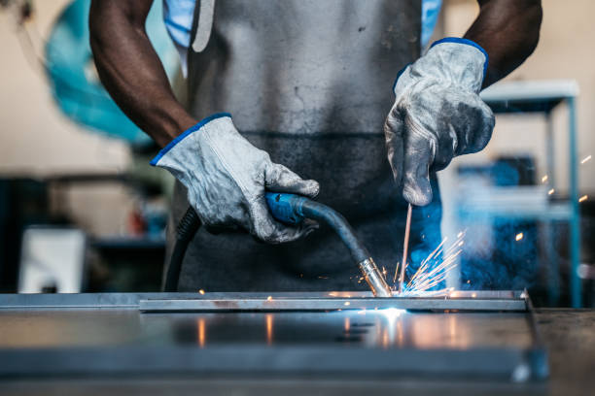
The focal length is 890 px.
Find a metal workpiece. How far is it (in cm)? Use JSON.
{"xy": [345, 303], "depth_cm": 105.9}
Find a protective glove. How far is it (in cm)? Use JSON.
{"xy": [437, 115], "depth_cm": 116.0}
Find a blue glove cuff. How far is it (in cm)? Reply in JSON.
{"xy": [186, 134], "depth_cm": 121.6}
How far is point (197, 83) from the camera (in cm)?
144.0
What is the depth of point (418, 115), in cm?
116.6
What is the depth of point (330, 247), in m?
1.376
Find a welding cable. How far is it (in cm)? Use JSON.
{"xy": [181, 247], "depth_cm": 134.9}
